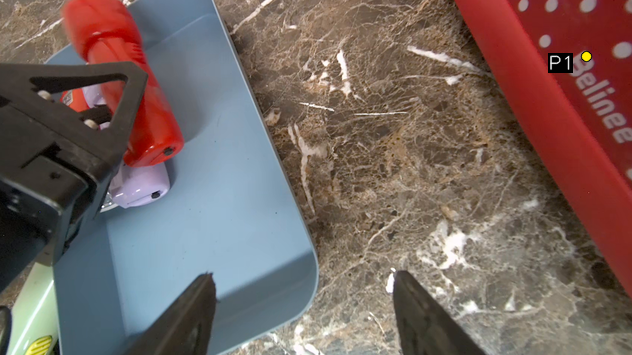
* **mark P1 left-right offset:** 13.4 centimetres right.
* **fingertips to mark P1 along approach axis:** 6.3 centimetres.
